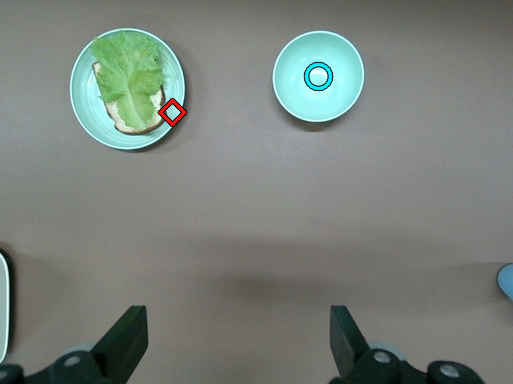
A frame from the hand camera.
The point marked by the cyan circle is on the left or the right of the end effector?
Right
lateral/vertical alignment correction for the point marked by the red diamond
Left by 5.4 inches, then up by 6.7 inches
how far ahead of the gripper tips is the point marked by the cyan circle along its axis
14.2 inches
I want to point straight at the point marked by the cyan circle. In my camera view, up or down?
Up
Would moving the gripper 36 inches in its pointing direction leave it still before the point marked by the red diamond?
Nope
